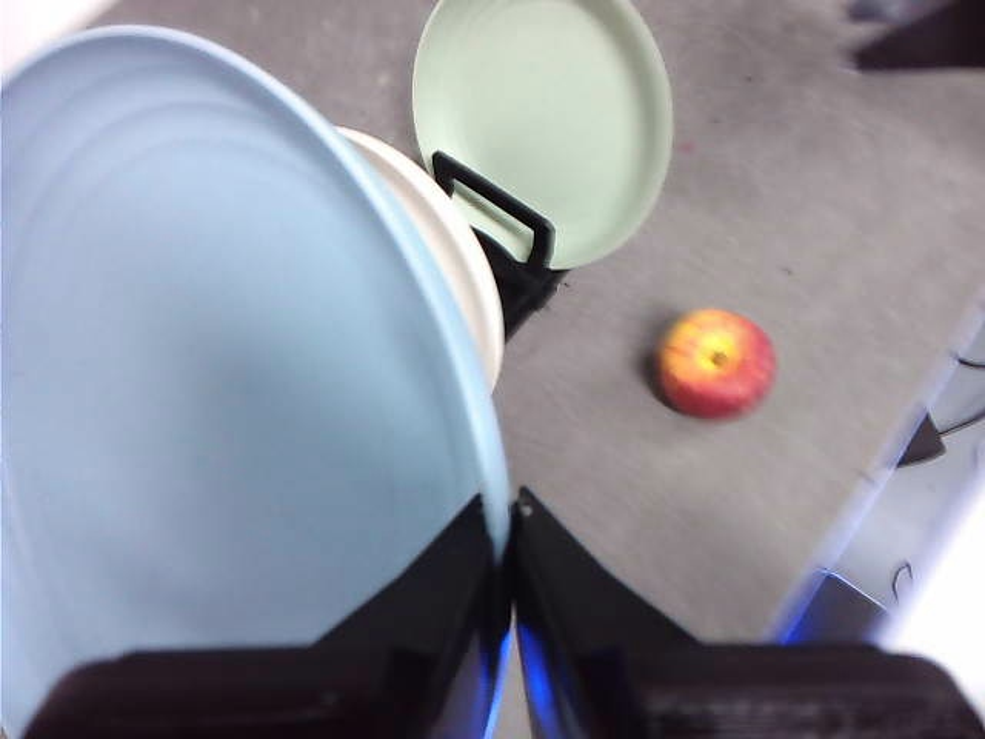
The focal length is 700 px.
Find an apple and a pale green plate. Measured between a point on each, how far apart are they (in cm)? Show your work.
Apple: pixel (716, 361), depth ≈ 44.3 cm
Pale green plate: pixel (545, 93), depth ≈ 47.5 cm
Gap across the image ≈ 21.1 cm
Depth gap = 47.5 − 44.3 = 3.2 cm
Straight-line distance = √(gap across the image² + depth gap²) = √(21.1² + 3.2²) = 21.3 cm
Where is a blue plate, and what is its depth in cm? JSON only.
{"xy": [251, 419], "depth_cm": 16.9}
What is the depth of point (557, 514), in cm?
46.8
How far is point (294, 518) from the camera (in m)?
0.168
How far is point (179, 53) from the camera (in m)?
0.150
